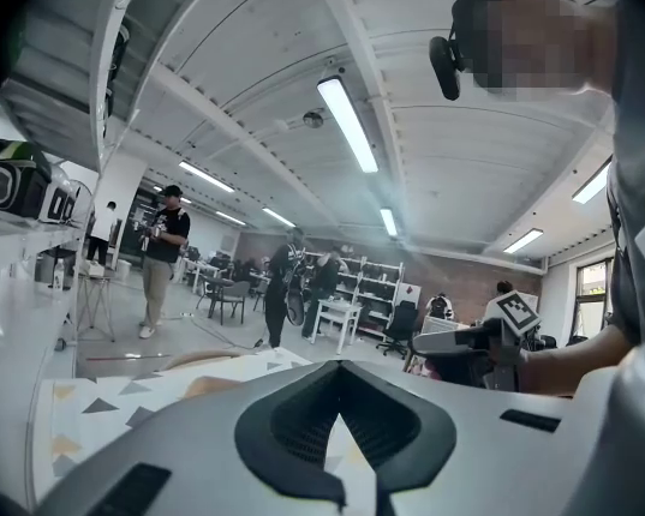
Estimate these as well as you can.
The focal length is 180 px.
In this picture, how far from the camera is pixel (177, 336) in cm? Answer: 179 cm
what is distance of pixel (389, 323) to the camera
Measure in cm. Answer: 382 cm
Is pixel (457, 195) set back farther from the camera than pixel (262, 211)? Answer: no
Find the depth of pixel (459, 201). Measure in cm. Answer: 246 cm
Please report the distance between the lens and pixel (470, 319). Measure in cm. Answer: 329 cm
Camera-to-pixel (285, 263) range in cm? Answer: 224 cm
I need the actual distance from pixel (285, 263) to pixel (389, 323), not the on-screen one. Measure in cm. Answer: 294 cm
